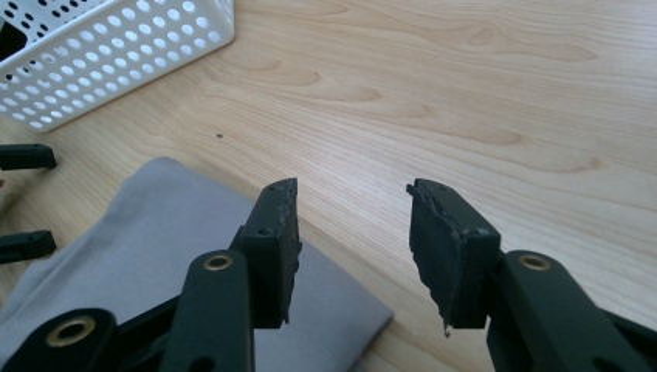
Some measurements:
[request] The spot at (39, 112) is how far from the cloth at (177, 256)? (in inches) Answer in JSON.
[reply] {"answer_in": 10.0}
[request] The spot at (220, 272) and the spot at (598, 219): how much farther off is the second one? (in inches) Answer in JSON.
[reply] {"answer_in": 2.9}
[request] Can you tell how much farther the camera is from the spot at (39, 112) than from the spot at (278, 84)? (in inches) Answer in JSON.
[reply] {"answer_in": 2.8}
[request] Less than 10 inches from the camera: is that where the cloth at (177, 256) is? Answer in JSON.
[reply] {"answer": true}
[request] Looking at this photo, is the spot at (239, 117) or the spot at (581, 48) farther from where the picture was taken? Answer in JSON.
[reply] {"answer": "spot at (239, 117)"}
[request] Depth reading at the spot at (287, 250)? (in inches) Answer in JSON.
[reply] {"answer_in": 3.2}
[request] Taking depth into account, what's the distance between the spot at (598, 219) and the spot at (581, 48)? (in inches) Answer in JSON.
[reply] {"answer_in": 3.7}
